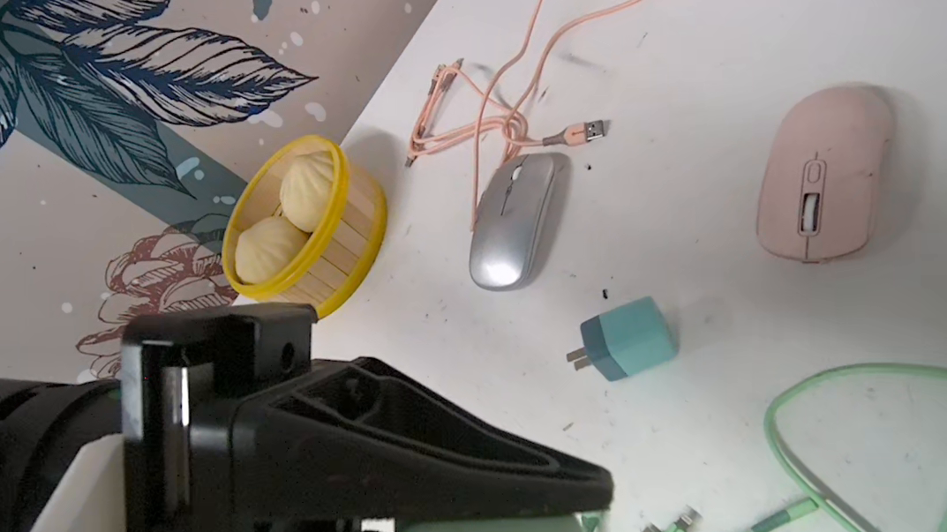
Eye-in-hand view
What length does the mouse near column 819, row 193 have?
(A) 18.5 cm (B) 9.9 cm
(B) 9.9 cm
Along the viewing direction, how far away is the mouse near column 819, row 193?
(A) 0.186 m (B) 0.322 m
(B) 0.322 m
